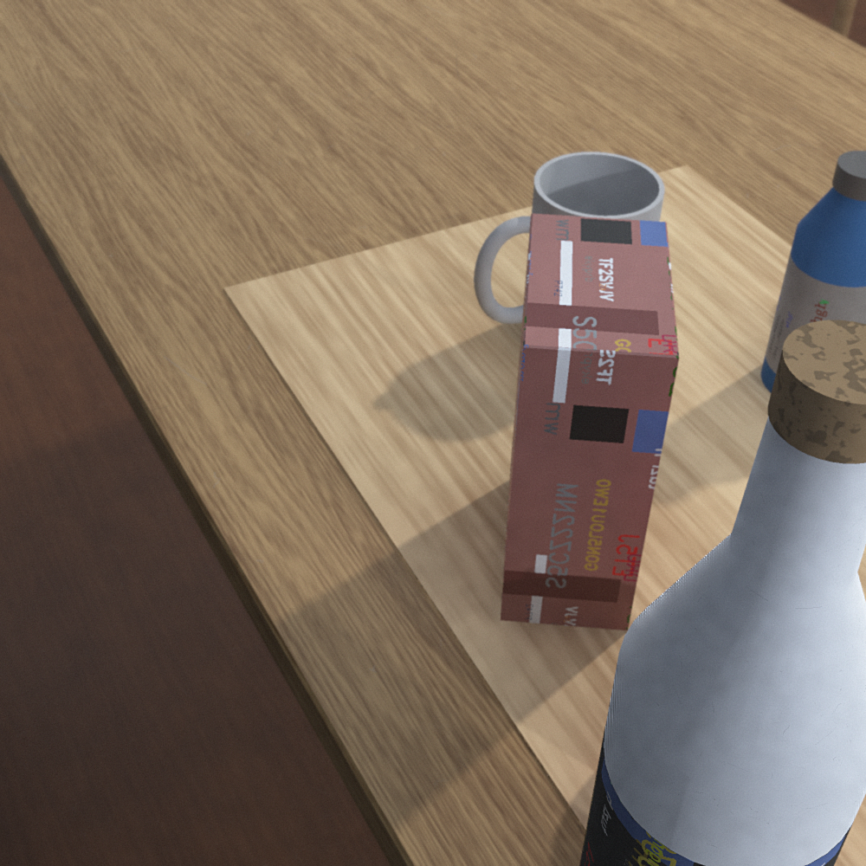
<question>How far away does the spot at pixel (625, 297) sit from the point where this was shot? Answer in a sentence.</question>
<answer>The camera is 20.4 inches from the spot at pixel (625, 297).</answer>
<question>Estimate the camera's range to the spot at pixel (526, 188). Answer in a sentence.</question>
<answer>The spot at pixel (526, 188) sits about 35.9 inches away.</answer>
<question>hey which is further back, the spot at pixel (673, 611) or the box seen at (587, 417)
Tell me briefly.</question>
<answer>the box seen at (587, 417)</answer>
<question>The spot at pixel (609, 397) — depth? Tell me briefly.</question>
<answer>About 19.9 inches.</answer>
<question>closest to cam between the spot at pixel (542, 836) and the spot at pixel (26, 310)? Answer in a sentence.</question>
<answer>I'd say the spot at pixel (542, 836).</answer>
